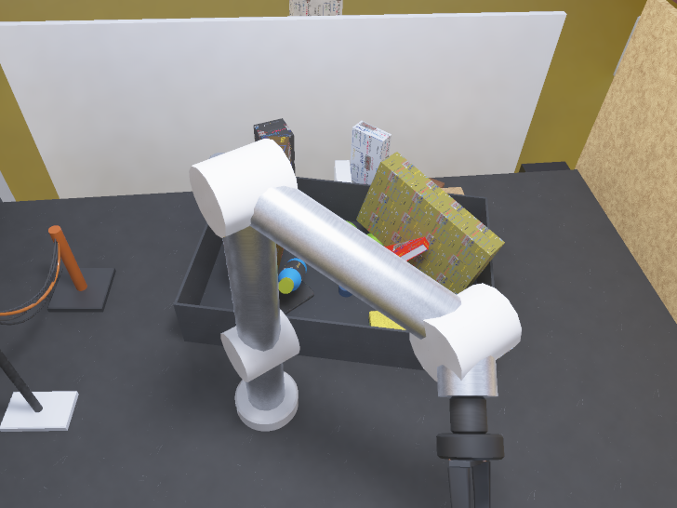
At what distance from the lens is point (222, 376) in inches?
42.91

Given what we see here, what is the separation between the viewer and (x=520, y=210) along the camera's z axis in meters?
1.440

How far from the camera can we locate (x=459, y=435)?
0.595 metres

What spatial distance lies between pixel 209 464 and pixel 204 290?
1.254 ft

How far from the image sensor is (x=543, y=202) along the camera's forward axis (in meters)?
1.465

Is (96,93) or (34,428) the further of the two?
(96,93)

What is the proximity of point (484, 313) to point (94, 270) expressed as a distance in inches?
36.45

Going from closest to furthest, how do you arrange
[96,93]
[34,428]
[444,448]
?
[444,448]
[34,428]
[96,93]

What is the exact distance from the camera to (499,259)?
1.323 metres

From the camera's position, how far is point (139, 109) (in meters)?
1.649

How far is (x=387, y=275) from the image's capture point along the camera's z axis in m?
0.626

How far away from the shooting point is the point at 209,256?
1235 millimetres

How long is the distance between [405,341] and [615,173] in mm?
749

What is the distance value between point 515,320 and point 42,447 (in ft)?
2.735

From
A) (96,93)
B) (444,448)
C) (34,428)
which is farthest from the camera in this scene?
(96,93)

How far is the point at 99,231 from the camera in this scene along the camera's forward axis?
4.401 feet

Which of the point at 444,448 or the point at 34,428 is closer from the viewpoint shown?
the point at 444,448

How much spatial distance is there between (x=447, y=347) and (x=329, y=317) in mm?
599

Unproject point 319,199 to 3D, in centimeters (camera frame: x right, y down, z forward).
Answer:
(-4.5, -12.9, 135.0)

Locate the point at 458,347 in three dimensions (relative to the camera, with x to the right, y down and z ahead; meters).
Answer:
(0.128, 0.099, 0.600)

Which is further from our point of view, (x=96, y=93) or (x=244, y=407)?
(x=96, y=93)

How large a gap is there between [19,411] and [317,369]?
0.535 metres

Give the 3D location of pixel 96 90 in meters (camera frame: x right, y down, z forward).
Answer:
(-0.672, -0.453, 1.591)
